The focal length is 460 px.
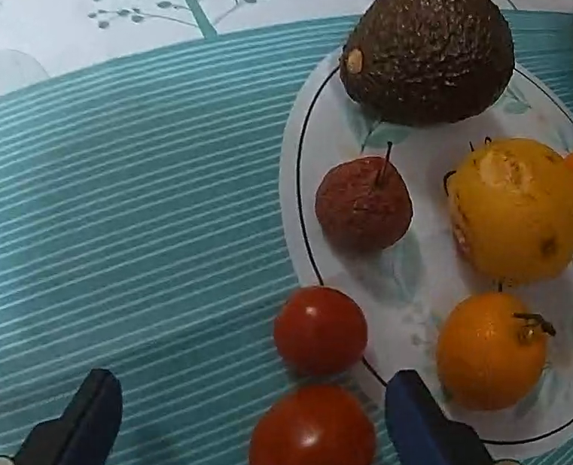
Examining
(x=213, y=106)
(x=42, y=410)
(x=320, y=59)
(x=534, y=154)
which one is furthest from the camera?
(x=320, y=59)

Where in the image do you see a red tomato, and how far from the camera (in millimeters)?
(312, 442), 111 millimeters

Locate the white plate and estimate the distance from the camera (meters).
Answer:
[570,370], 0.168 meters

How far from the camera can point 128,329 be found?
133 mm

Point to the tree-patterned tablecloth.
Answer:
[25, 126]

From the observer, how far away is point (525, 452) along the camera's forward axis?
0.151 metres

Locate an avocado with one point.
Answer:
(427, 51)

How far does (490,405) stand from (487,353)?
0.020 m

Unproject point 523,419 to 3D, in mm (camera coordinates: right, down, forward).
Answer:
(95, 72, 155)

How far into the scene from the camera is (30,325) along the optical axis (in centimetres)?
12.6

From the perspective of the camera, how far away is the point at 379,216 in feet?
0.461

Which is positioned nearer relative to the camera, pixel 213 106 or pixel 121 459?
pixel 121 459

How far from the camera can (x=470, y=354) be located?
0.430 ft

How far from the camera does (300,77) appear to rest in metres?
0.182

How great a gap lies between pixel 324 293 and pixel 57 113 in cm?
11.4

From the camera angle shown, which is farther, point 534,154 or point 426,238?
point 426,238

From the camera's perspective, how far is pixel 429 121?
0.167 m

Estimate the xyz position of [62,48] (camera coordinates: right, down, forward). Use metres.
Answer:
(-0.089, -0.076, 0.162)

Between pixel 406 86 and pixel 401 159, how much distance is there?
1.44 inches

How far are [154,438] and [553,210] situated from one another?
0.143 metres

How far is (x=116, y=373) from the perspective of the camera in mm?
128
